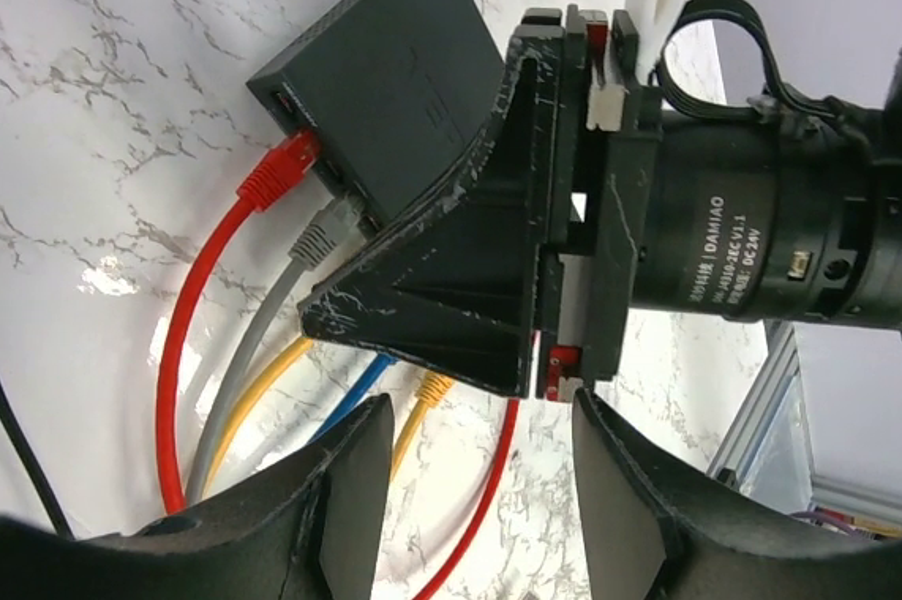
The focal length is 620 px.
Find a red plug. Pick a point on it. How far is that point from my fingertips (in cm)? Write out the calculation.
Where the fingertips would meet: at (479, 405), depth ~ 14.9 cm
Red plug: at (289, 160), depth ~ 22.0 cm
Forward = object depth - fingertip depth = 22.0 - 14.9 = 7.1 cm
Right of the fingertips ~ -6.8 cm
Down from the fingertips ~ -7.8 cm
Distance = sqrt(forward**2 + right**2 + down**2) = sqrt(7.1**2 + (-6.8)**2 + (-7.8)**2) = 12.5 cm
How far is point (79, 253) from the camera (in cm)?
19.1
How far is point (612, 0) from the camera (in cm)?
38.0
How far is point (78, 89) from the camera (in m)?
0.186
